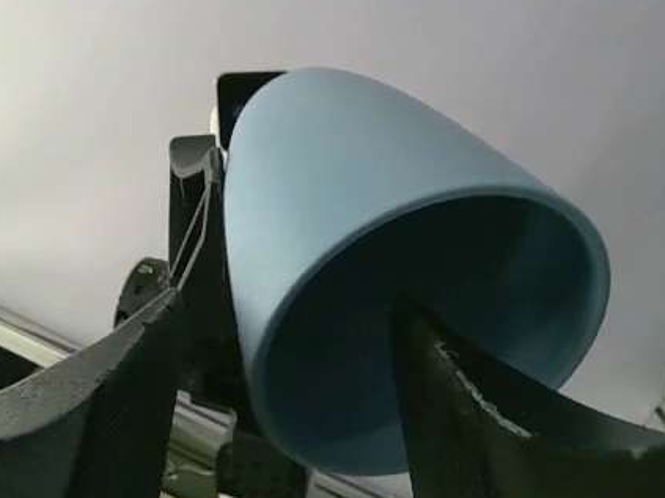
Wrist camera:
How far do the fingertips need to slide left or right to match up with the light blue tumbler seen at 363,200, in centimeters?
Right 1.6cm.
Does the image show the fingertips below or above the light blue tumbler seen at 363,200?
Below.
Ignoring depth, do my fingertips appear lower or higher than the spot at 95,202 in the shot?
Lower.
